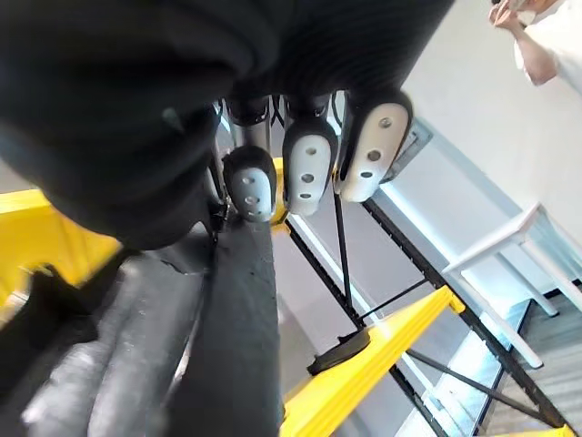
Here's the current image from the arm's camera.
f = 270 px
1. Estimate depth: the surface at (98, 192).
about 6.5 centimetres
2. How far does the camera sit from the surface at (58, 182)?
about 6.1 centimetres
3. Would you say the surface at (189, 173) or the surface at (218, 285) is farther from the camera?
the surface at (218, 285)
4. For this image, determine the depth of the surface at (20, 43).
about 4.0 centimetres
5. I want to know how far the surface at (338, 357) is from the camera.
about 81.4 centimetres
6. The surface at (128, 218) is less than 5 centimetres from camera, true?
nope
